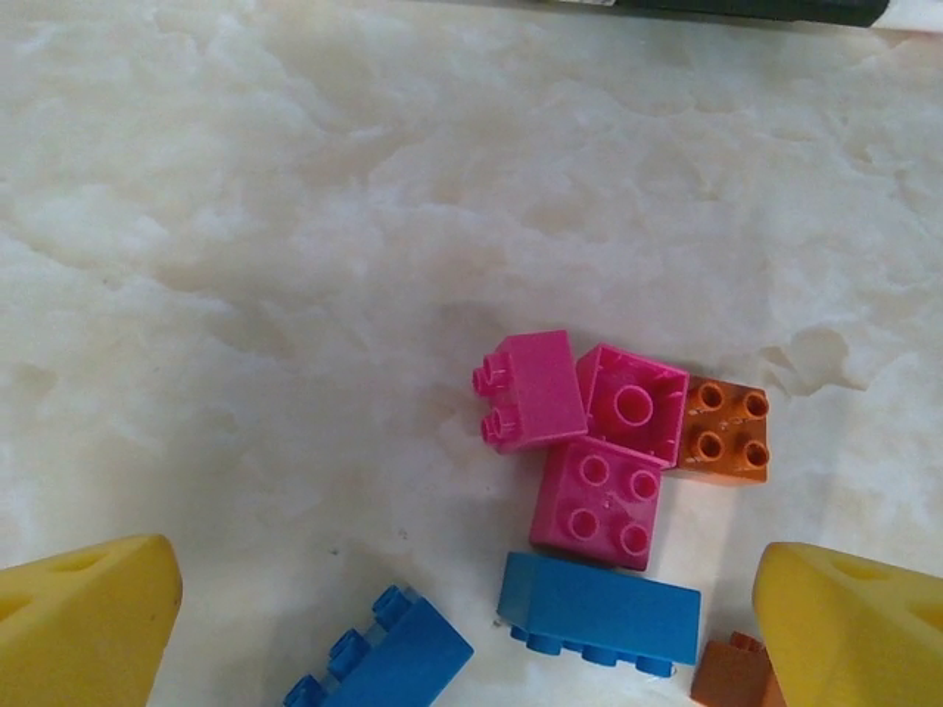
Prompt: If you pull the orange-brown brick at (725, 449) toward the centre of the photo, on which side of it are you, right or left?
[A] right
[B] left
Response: [B] left

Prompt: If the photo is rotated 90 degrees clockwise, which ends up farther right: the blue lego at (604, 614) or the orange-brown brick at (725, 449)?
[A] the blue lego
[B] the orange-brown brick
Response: [B] the orange-brown brick

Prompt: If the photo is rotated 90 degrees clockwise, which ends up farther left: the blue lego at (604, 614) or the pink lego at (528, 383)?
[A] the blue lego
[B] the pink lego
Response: [A] the blue lego

